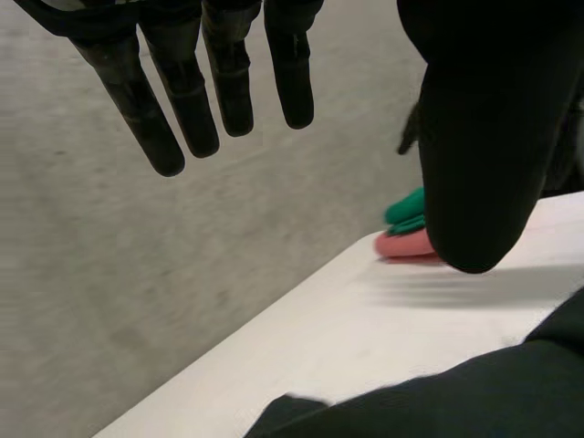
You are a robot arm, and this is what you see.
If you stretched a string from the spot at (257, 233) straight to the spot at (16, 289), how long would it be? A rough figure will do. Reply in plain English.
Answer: I get 42 centimeters.
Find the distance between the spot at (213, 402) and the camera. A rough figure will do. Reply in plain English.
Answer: I'd say 47 centimeters.
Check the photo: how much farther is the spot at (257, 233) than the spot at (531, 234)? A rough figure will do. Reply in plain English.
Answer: Around 26 centimeters deeper.
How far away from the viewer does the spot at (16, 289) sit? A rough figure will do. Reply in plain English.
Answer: 52 centimeters or so.
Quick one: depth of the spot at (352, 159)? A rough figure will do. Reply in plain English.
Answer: 98 centimeters, roughly.
